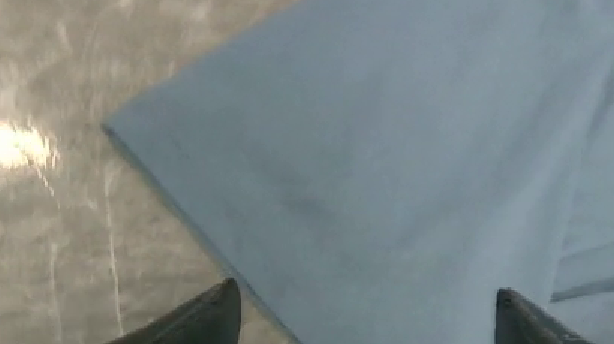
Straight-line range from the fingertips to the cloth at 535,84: 269mm.
